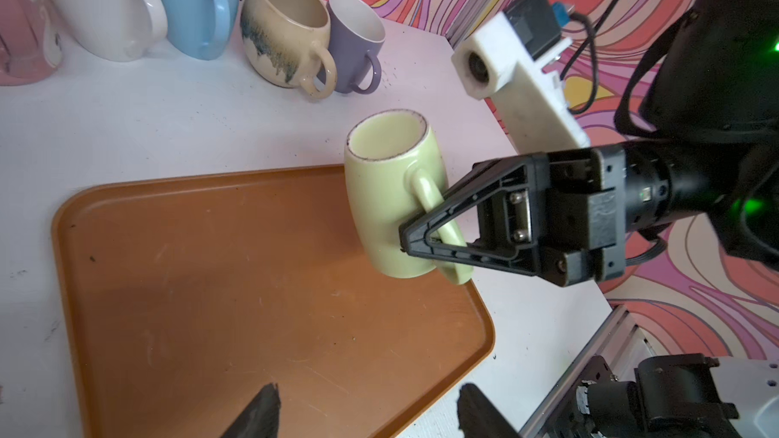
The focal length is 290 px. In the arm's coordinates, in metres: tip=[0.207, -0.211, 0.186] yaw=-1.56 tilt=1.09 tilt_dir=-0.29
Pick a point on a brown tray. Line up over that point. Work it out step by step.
Brown tray: pixel (225, 290)
Spot straight below the gripper: (259, 415)
Error right in the image ≈ -0.045 m
Error up in the image ≈ 0.086 m
Image right, in the arm's axes = (cos(yaw), sin(yaw)) = (cos(-1.56), sin(-1.56)) = (0.011, -1.000)
Image up, in the arm's axes = (-sin(yaw), cos(yaw)) = (1.000, 0.011)
Move = error right × image right + error up × image up = -0.045 × (0.011, -1.000) + 0.086 × (1.000, 0.011) = (0.086, 0.046) m
New position = tip + move = (0.207, -0.211) + (0.086, 0.046) = (0.293, -0.165) m
Length of the move = √(0.086² + 0.046²) = 0.098 m
Lined up already (within 0.02 m)? 0.098 ≥ 0.02, so no
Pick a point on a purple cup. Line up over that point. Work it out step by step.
Purple cup: pixel (356, 38)
Spot straight below the gripper: (259, 415)
Error right in the image ≈ 0.027 m
Error up in the image ≈ 0.387 m
Image right, in the arm's axes = (cos(yaw), sin(yaw)) = (cos(-1.56), sin(-1.56)) = (0.011, -1.000)
Image up, in the arm's axes = (-sin(yaw), cos(yaw)) = (1.000, 0.011)
Move = error right × image right + error up × image up = 0.027 × (0.011, -1.000) + 0.387 × (1.000, 0.011) = (0.387, -0.023) m
New position = tip + move = (0.207, -0.211) + (0.387, -0.023) = (0.594, -0.234) m
Length of the move = √(0.387² + (-0.023)²) = 0.388 m
Lined up already (within 0.02 m)? 0.388 ≥ 0.02, so no
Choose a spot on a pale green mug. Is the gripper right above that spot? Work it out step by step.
Pale green mug: pixel (394, 165)
Spot straight below the gripper: (259, 415)
Error right in the image ≈ 0.018 m
Error up in the image ≈ 0.112 m
Image right, in the arm's axes = (cos(yaw), sin(yaw)) = (cos(-1.56), sin(-1.56)) = (0.011, -1.000)
Image up, in the arm's axes = (-sin(yaw), cos(yaw)) = (1.000, 0.011)
Move = error right × image right + error up × image up = 0.018 × (0.011, -1.000) + 0.112 × (1.000, 0.011) = (0.112, -0.017) m
New position = tip + move = (0.207, -0.211) + (0.112, -0.017) = (0.319, -0.228) m
Length of the move = √(0.112² + (-0.017)²) = 0.113 m
Lined up (within 0.02 m)? 0.113 ≥ 0.02, so no
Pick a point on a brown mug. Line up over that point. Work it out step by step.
Brown mug: pixel (285, 19)
Spot straight below the gripper: (259, 415)
Error right in the image ≈ -0.056 m, after correcting for the viewing angle (in raw pixels, the point is right of the landing spot)
Error up in the image ≈ 0.336 m
Image right, in the arm's axes = (cos(yaw), sin(yaw)) = (cos(-1.56), sin(-1.56)) = (0.011, -1.000)
Image up, in the arm's axes = (-sin(yaw), cos(yaw)) = (1.000, 0.011)
Move = error right × image right + error up × image up = -0.056 × (0.011, -1.000) + 0.336 × (1.000, 0.011) = (0.335, 0.060) m
New position = tip + move = (0.207, -0.211) + (0.335, 0.060) = (0.542, -0.151) m
Length of the move = √(0.335² + 0.060²) = 0.340 m
Lined up already (within 0.02 m)? 0.340 ≥ 0.02, so no
